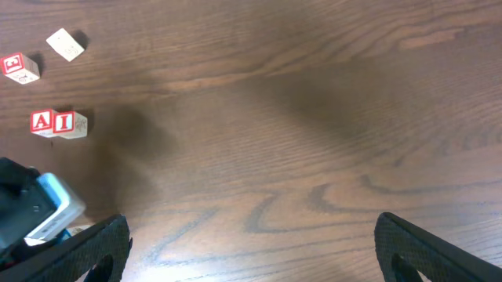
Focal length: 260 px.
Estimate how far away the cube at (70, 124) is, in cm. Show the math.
True size ≈ 3.8 cm
Edge pixels: (70, 111), (70, 138)
Size in the image = 138 - 111 = 27 px
Distance = focal length · true size / size in the image = 260 · 3.8 / 27 = 36.6 cm
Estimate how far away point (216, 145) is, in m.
0.38
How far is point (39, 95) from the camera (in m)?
0.39
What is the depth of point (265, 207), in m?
0.35
